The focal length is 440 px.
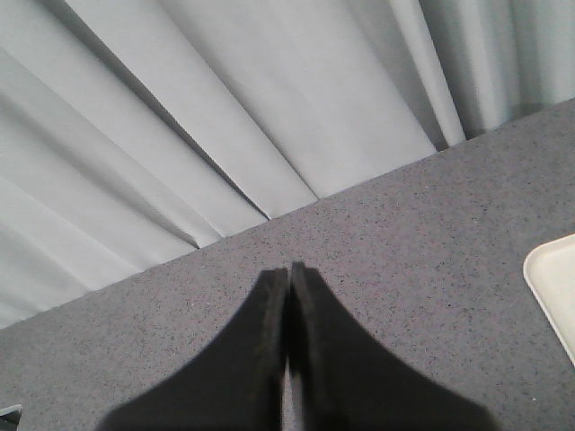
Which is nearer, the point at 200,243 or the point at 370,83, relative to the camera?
the point at 370,83

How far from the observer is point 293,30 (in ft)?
1.648

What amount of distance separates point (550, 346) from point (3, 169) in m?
0.687

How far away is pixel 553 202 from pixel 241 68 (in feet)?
1.333

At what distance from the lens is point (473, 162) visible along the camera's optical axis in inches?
23.88

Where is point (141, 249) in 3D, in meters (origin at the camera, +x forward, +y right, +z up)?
(0.745, -0.247, -0.090)

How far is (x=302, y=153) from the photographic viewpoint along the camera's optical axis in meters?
0.648

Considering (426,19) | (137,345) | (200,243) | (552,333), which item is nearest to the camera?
(552,333)

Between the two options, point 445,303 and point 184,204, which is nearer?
point 445,303

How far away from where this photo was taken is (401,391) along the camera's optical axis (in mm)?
65

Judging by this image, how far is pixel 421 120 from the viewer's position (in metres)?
0.628

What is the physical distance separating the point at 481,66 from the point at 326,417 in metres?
0.602

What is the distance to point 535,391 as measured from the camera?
1.332 feet

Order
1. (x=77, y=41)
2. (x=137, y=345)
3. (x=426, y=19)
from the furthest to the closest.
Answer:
1. (x=137, y=345)
2. (x=426, y=19)
3. (x=77, y=41)

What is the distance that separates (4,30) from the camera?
464 mm

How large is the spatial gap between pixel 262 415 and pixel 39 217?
71.8 cm

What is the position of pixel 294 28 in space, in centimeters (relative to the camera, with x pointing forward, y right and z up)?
(50.0, 0.7, 18.9)

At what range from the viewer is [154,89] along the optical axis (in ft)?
1.686

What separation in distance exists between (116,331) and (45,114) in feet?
1.186

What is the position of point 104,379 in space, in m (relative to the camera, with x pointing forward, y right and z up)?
(0.672, -0.278, -0.278)

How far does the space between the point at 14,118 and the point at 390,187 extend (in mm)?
516

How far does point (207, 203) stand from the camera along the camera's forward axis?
0.671m

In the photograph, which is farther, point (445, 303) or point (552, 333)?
point (445, 303)
